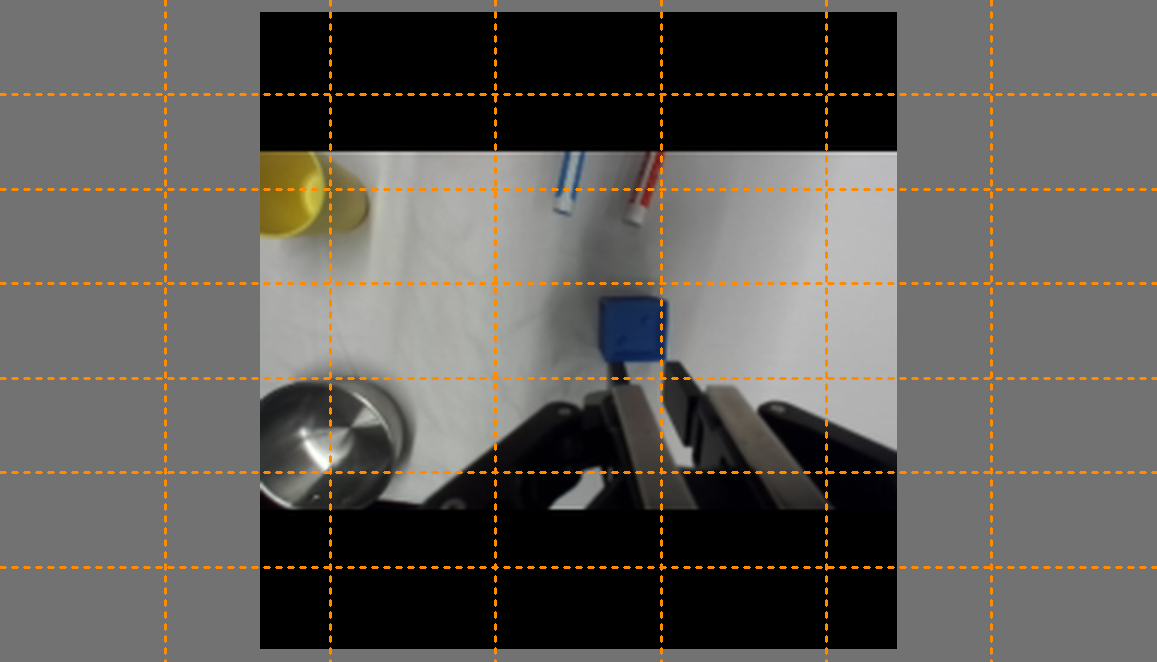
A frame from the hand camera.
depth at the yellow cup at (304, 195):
0.309 metres
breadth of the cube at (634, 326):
0.059 metres
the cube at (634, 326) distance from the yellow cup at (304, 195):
0.318 metres
